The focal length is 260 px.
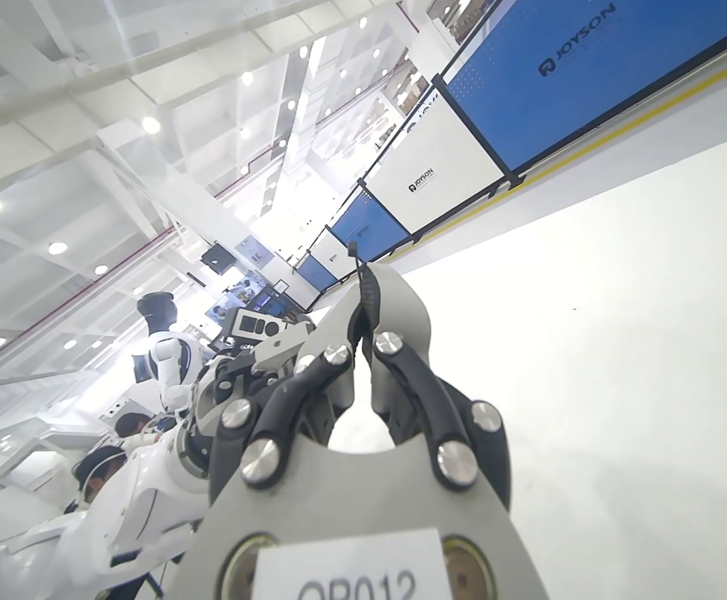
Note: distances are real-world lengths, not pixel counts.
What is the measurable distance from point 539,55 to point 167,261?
6.00 meters

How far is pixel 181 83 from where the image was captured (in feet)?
10.03

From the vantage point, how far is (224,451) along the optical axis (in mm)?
62

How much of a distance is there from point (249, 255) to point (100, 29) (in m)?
2.63

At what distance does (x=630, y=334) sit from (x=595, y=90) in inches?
86.45

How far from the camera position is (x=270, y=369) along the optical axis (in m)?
0.19

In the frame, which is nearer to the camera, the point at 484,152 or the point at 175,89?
the point at 484,152

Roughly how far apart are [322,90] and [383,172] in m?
3.45

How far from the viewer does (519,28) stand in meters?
1.58

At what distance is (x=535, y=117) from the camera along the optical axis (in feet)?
6.07

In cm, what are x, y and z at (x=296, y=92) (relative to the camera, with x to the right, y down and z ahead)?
(-156.9, -354.1, 473.8)

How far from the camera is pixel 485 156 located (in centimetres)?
224.8

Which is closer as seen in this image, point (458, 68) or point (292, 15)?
point (458, 68)

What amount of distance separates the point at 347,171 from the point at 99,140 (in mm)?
4145

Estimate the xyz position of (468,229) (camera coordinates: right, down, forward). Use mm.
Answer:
(832, -490, 2392)

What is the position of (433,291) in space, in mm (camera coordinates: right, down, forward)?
(115, 21, 550)

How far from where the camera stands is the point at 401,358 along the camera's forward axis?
0.08m

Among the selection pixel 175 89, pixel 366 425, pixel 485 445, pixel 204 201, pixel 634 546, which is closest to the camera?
pixel 485 445

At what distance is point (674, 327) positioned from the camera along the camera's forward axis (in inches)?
7.80

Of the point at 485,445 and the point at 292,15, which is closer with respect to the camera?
the point at 485,445

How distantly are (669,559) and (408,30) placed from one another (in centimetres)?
661.7

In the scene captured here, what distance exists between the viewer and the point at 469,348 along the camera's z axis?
35.3 cm

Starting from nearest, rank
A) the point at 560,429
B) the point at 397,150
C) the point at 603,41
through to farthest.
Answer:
the point at 560,429, the point at 603,41, the point at 397,150
